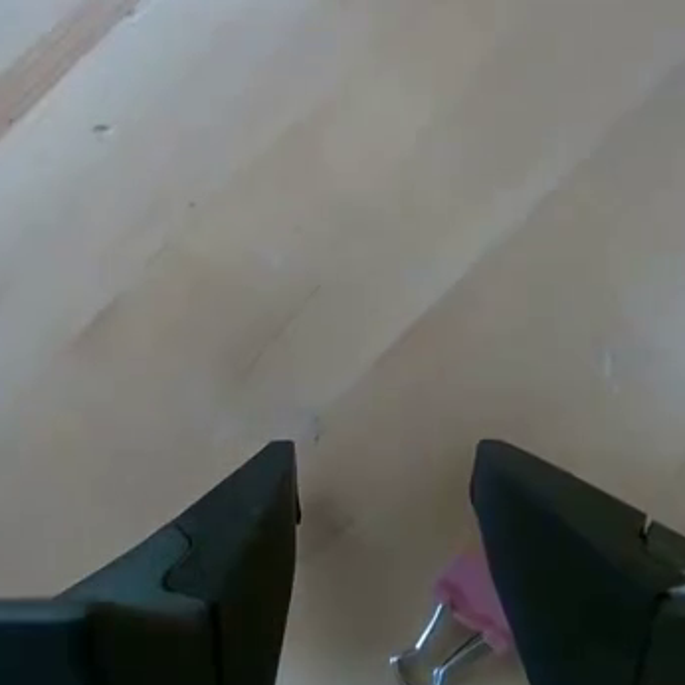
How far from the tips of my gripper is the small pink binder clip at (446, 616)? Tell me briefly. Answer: The distance from the fingertips to the small pink binder clip at (446, 616) is 24 millimeters.
